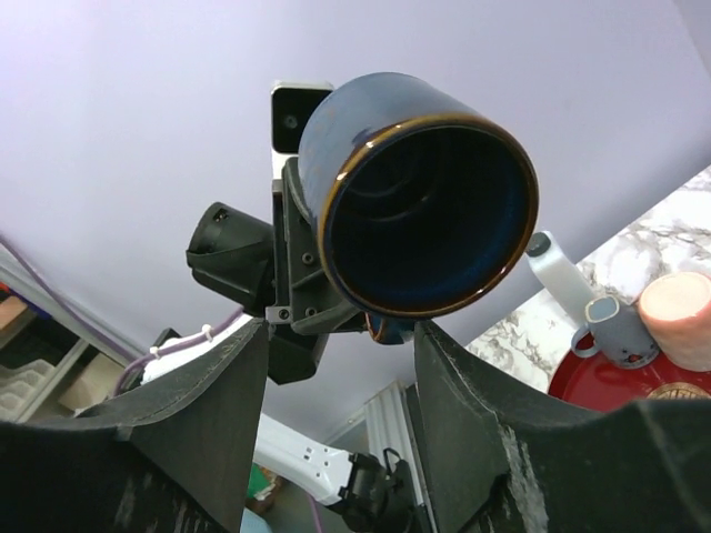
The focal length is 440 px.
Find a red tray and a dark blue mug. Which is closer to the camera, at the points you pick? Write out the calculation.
Red tray: pixel (593, 383), depth ≈ 59.1 cm
Dark blue mug: pixel (420, 189), depth ≈ 16.6 cm
Comparison: 16.6 < 59.1
Answer: dark blue mug
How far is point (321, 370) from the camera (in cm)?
89.3
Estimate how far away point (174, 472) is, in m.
0.072
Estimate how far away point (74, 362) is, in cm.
236.0
